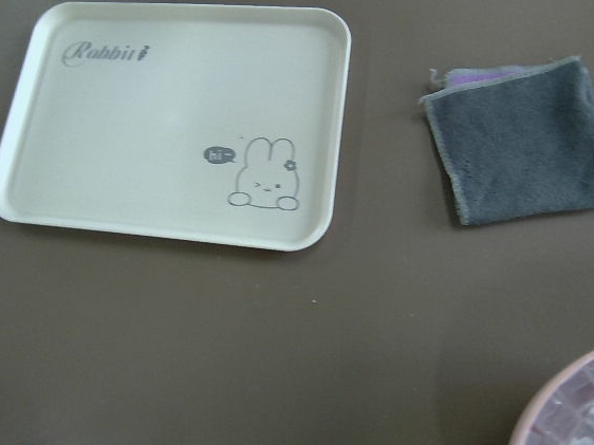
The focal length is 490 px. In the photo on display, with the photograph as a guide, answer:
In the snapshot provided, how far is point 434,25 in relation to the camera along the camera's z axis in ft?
1.398

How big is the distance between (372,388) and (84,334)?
235mm

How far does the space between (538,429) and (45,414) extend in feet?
1.173

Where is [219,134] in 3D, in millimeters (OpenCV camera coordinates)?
(-68, -77, 429)

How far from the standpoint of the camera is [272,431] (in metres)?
0.360

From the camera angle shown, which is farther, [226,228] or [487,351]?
[226,228]

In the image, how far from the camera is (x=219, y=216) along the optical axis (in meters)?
0.410

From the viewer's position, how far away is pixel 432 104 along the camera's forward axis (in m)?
0.396

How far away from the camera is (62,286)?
41.5cm

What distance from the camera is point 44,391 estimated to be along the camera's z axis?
0.394 meters

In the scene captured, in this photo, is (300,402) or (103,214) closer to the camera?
(300,402)

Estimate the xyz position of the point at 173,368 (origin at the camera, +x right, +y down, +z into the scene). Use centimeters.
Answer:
(-9.6, 11.4, 38.3)

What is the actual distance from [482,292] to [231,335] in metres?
0.194

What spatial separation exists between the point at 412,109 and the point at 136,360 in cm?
30.4

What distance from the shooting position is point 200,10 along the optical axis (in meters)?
0.459

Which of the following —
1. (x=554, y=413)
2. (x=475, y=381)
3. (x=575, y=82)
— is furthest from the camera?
(x=575, y=82)

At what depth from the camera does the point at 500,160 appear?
1.239 feet

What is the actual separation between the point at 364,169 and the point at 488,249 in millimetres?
116

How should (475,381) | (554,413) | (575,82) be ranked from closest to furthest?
(554,413)
(475,381)
(575,82)

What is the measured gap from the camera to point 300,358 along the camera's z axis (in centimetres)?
37.1

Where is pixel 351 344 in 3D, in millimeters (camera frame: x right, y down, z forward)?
(41, 92, 368)

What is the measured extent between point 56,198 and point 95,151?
53 millimetres

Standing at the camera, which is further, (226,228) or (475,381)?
(226,228)
